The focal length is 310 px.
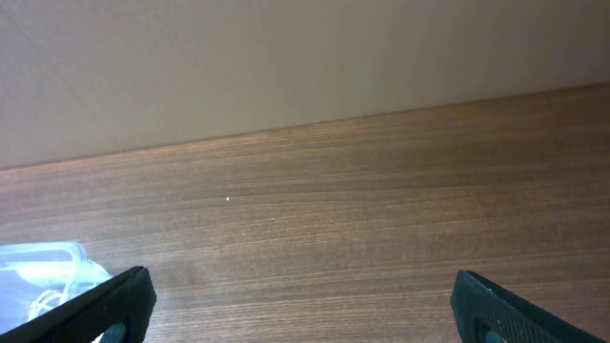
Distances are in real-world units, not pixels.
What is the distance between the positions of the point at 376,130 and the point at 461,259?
0.655 ft

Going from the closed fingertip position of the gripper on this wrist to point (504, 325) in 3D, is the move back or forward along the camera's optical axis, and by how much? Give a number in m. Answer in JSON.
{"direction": "back", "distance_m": 0.023}

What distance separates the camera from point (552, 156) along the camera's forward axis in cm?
39.5

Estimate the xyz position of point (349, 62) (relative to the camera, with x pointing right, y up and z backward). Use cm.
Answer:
(5.7, 13.1, -37.5)

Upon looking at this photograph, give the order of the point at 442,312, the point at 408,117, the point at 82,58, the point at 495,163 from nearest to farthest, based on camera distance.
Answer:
the point at 442,312
the point at 82,58
the point at 495,163
the point at 408,117

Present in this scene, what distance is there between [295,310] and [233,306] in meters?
0.065

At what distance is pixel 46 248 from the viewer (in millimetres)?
268

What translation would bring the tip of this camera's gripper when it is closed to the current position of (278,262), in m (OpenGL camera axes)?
(-0.026, -0.068, -0.250)

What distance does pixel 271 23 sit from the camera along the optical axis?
12.69 inches

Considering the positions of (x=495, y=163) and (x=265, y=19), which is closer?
(x=265, y=19)

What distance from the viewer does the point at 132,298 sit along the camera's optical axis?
0.084 m

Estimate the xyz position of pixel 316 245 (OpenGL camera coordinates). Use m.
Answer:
(0.017, -0.085, -0.352)

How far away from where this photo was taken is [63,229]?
0.388 metres

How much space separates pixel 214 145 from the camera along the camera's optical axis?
1.466 feet

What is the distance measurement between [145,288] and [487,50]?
0.445 meters

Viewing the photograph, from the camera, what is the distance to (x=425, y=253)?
338 mm

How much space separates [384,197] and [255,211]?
0.159 metres

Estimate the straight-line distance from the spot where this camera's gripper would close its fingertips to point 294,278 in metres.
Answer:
0.252

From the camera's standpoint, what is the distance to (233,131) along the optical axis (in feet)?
1.476

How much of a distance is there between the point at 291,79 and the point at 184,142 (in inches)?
7.41

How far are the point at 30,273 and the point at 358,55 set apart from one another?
1.385 ft

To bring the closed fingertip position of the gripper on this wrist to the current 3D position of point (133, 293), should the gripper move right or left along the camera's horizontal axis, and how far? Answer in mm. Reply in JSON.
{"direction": "left", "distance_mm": 46}

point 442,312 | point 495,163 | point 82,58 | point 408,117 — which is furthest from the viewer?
point 408,117

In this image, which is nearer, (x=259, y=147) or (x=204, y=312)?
(x=204, y=312)

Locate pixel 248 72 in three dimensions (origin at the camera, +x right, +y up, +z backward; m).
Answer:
(-0.065, 0.117, -0.370)

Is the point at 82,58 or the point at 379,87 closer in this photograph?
the point at 82,58

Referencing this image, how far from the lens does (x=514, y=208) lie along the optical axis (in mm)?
359
